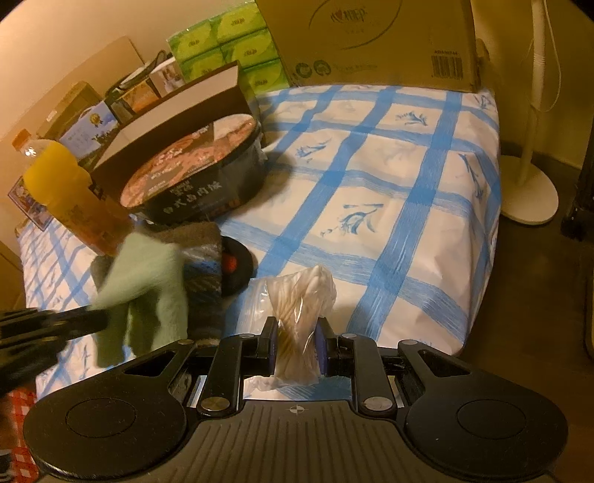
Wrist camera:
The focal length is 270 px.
Tell me if pixel [353, 108] is farther away than pixel [369, 346].
A. Yes
B. No
Answer: A.
For my depth test, please say which of pixel [182, 140] and pixel [484, 285] is the farther object.
A. pixel [182, 140]
B. pixel [484, 285]
Answer: A.
What's the length of the vector from pixel [484, 285] to pixel [182, 140]?
A. 44.0 cm
B. 27.1 cm
Answer: A.
Which one is deeper in the image, pixel [101, 238] or pixel [348, 362]?
A. pixel [348, 362]
B. pixel [101, 238]
Answer: B.
From the viewpoint of this shot, is pixel [211, 100] under 20 cm away?
A. Yes
B. No
Answer: B.
